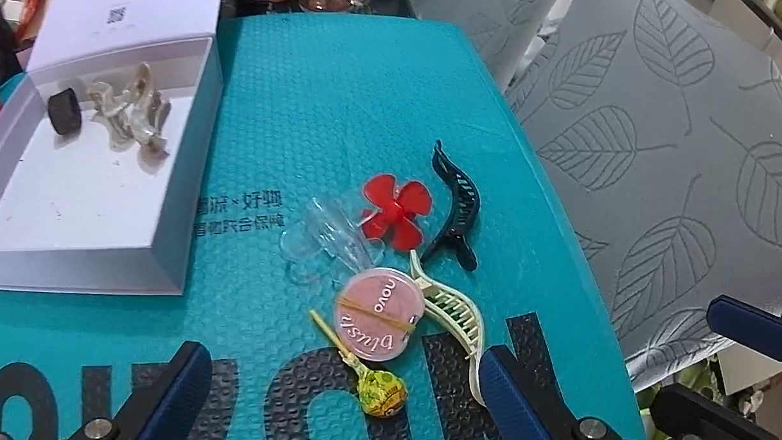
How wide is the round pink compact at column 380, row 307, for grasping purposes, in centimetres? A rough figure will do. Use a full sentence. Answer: A grasp on the round pink compact at column 380, row 307 requires a jaw opening of about 5 centimetres.
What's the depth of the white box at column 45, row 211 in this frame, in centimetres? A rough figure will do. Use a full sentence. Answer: Looking through the camera, the white box at column 45, row 211 is about 27 centimetres away.
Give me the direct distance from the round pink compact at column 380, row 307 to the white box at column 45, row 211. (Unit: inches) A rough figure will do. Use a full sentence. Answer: The white box at column 45, row 211 lies at a distance from the round pink compact at column 380, row 307 of about 11 inches.
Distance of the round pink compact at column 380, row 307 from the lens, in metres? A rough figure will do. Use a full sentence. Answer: Seen from the camera, the round pink compact at column 380, row 307 lies at a depth of 0.23 metres.
